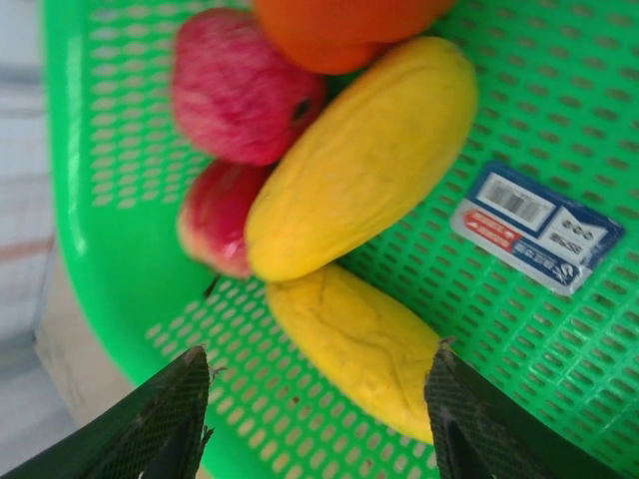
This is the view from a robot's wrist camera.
Q1. The yellow fruit near column 369, row 349 is how far from pixel column 459, row 247? Measure in metres.
A1. 0.060 m.

Q2. distance from pixel column 43, row 133 to pixel column 318, row 204? Measure in metres.
A2. 0.366 m.

Q3. In terms of depth, which comes first from the camera: pixel column 445, row 426 or the yellow fruit near column 369, row 349?
A3. Pixel column 445, row 426.

